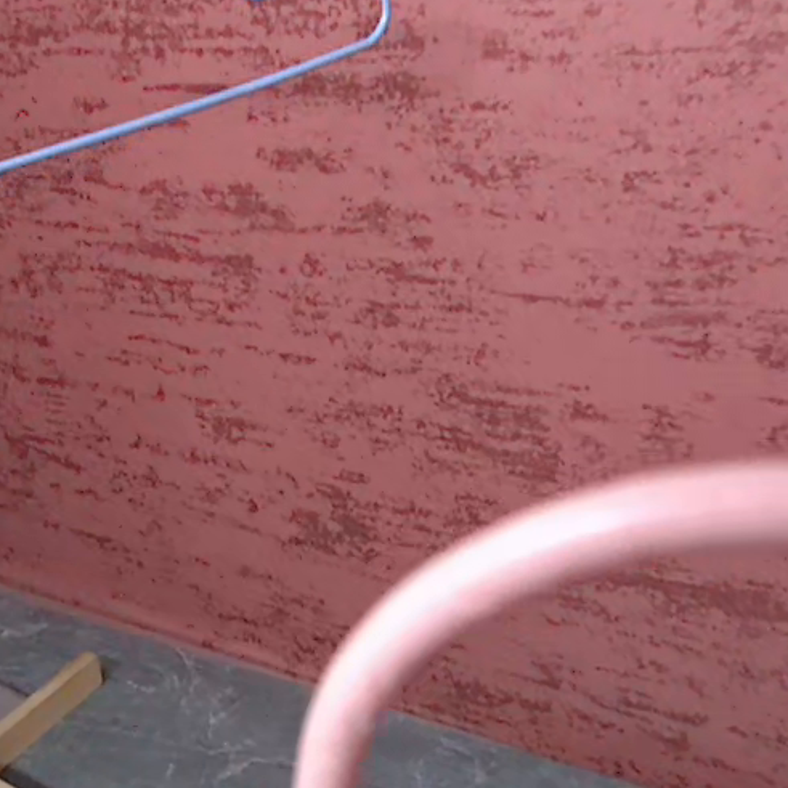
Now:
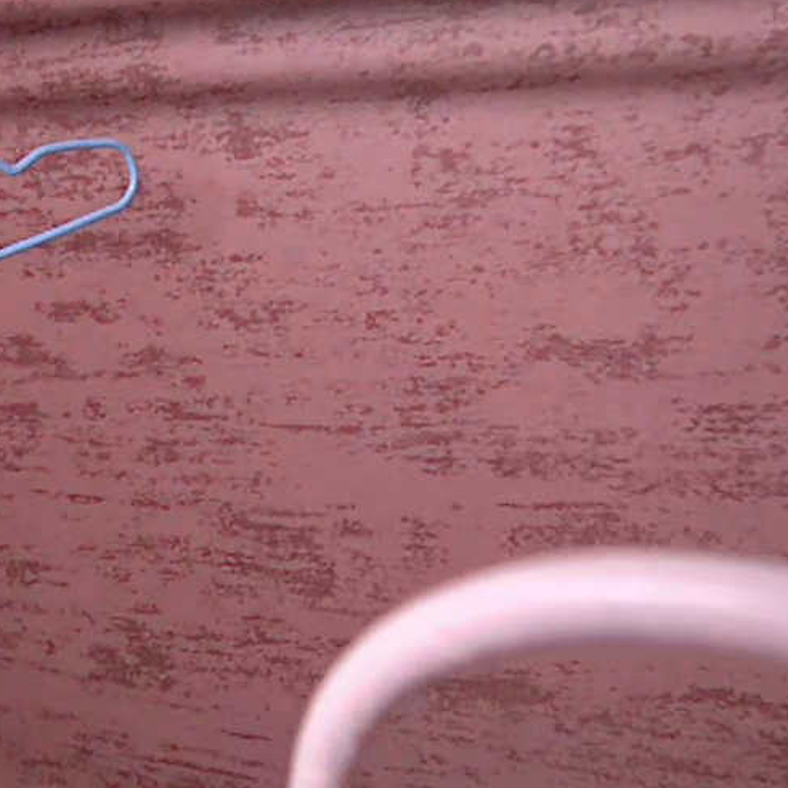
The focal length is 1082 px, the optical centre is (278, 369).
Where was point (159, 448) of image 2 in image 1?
[378, 311]
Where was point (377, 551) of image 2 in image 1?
[611, 438]
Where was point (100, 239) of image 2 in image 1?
[329, 83]
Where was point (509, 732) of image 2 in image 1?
[744, 647]
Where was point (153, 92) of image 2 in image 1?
out of view
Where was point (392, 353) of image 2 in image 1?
[650, 220]
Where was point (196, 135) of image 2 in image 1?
out of view
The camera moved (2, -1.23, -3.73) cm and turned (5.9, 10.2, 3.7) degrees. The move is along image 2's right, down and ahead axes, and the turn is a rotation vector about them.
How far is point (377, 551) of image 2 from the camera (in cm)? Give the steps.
In image 1: (611, 438)
Lens distortion: small, but non-square pixels can throw off triangulation
Estimated depth ≈ 63.7 cm
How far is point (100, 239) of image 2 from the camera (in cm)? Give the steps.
In image 1: (329, 83)
Lens distortion: small, but non-square pixels can throw off triangulation
Estimated depth ≈ 64.0 cm
